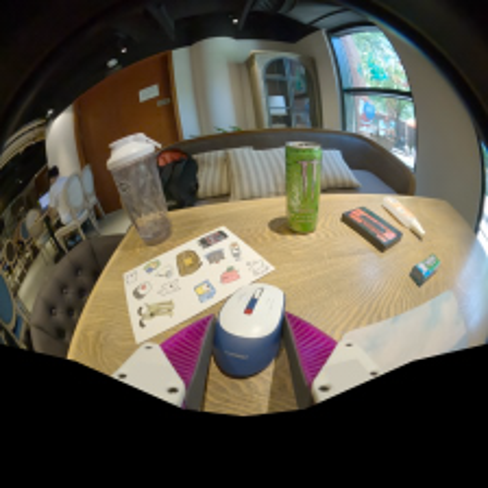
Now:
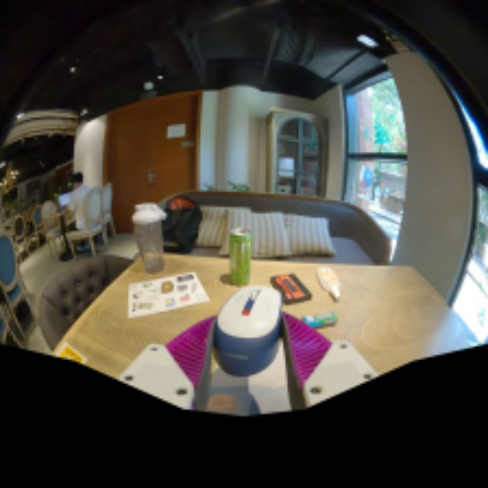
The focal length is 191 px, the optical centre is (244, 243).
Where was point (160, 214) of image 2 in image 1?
[151, 145]
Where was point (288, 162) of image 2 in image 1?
[278, 99]
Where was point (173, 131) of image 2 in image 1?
[145, 94]
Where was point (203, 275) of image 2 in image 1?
[240, 228]
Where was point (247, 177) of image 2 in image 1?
[235, 120]
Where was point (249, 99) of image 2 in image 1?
[225, 47]
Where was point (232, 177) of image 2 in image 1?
[218, 123]
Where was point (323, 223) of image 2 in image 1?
[338, 155]
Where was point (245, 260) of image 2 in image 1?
[315, 189]
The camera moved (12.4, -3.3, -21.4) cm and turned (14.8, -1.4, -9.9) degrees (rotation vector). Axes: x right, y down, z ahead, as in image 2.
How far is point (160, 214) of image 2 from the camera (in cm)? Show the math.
In image 1: (151, 145)
Lens distortion: too large to triangulate
Estimated depth: about 52.7 cm
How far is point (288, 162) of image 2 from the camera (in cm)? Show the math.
In image 1: (278, 99)
Lens distortion: too large to triangulate
Estimated depth: about 238.6 cm
